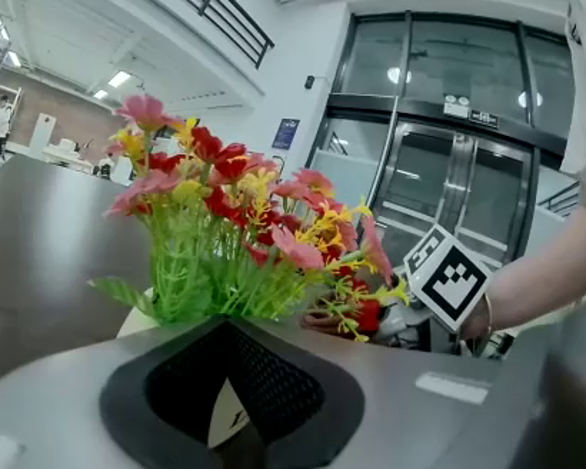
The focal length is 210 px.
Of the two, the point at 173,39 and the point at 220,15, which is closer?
the point at 173,39

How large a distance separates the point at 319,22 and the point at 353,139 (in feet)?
7.064

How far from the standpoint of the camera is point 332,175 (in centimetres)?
283.8

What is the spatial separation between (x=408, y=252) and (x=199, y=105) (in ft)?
14.258

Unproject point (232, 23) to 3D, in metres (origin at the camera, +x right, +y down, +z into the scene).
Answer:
(-0.667, -3.113, 2.251)

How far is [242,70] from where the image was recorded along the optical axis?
249.1 centimetres

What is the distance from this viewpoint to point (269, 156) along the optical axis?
2852 mm

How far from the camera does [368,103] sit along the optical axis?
2.585 metres

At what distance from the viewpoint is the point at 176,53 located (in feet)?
6.135

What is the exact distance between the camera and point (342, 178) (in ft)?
9.125

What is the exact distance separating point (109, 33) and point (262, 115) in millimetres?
2735

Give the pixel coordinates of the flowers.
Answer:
(229, 229)

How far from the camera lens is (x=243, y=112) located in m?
3.154

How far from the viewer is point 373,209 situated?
2563 mm

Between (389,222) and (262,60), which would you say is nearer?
(389,222)

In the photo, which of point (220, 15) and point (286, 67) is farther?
point (286, 67)

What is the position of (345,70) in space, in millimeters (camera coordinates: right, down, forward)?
(957, -2470, 2909)

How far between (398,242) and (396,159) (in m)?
0.944
